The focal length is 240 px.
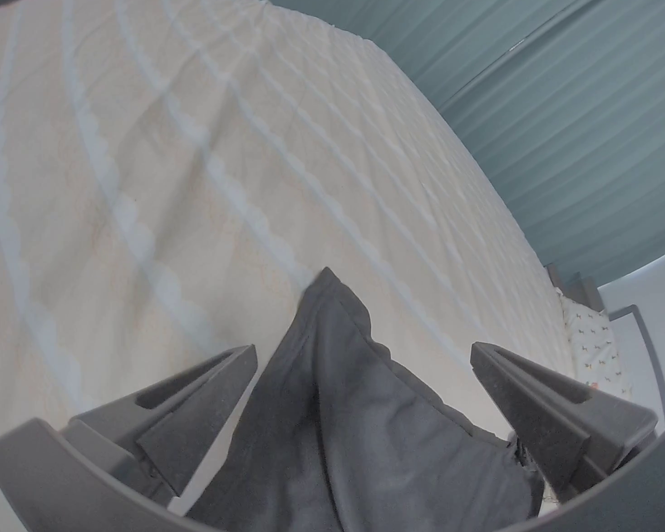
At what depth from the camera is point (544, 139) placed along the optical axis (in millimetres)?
837

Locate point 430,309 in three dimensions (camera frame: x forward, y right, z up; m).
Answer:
(0.255, 0.110, -0.052)

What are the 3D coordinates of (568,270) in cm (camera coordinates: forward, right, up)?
(118.7, 165.0, -9.4)

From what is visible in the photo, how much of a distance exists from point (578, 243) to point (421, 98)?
1406 mm

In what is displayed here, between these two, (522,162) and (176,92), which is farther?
(522,162)

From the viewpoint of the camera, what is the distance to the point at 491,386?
6.9 cm

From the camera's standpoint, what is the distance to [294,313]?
6.51 inches

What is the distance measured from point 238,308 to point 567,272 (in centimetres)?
200.7

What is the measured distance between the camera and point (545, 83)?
663 mm

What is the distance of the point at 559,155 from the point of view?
2.736 ft

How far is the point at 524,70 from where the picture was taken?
68.4 cm

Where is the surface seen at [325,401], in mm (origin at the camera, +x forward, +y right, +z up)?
(142, -6, -86)

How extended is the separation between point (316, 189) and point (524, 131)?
1371mm

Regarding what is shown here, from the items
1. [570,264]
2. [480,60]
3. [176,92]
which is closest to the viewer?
[176,92]

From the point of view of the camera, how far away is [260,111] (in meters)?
0.21

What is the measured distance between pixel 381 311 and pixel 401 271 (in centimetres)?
6.1

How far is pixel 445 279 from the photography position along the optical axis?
0.30m

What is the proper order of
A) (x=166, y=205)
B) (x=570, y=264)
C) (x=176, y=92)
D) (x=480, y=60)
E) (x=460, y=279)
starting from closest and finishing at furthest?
1. (x=166, y=205)
2. (x=176, y=92)
3. (x=460, y=279)
4. (x=480, y=60)
5. (x=570, y=264)

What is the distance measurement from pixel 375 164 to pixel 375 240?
13.1 cm

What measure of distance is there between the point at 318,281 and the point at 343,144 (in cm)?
19.3

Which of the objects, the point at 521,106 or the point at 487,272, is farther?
the point at 521,106

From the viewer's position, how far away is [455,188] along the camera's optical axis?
0.48 meters
